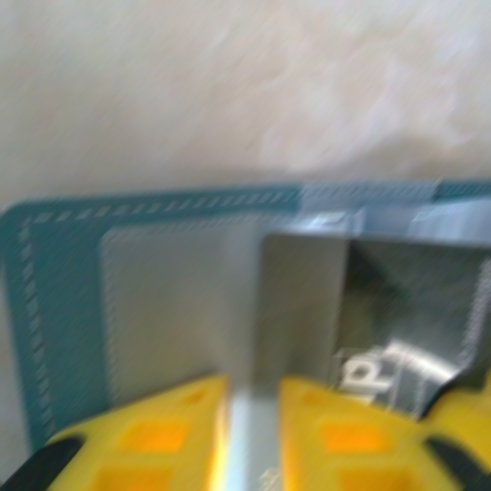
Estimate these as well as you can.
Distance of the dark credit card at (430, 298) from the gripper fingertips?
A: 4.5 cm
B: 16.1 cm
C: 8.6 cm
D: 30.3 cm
A
